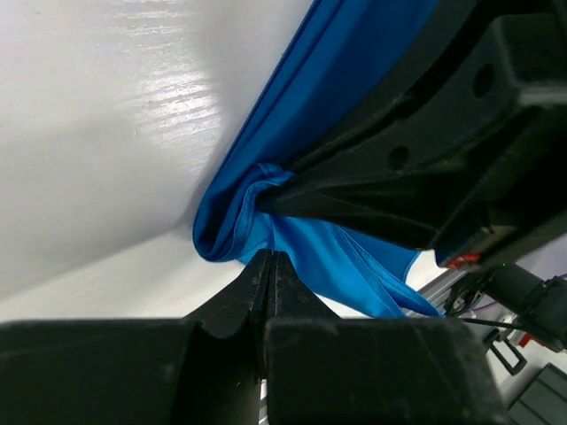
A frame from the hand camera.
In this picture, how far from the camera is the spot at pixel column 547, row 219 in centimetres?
9.6cm
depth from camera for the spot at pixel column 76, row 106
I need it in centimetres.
10.9cm
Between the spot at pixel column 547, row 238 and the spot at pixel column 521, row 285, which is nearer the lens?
the spot at pixel column 547, row 238
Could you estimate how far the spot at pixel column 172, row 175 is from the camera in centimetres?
14.1cm
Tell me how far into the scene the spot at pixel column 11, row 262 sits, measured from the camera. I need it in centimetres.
12.2cm
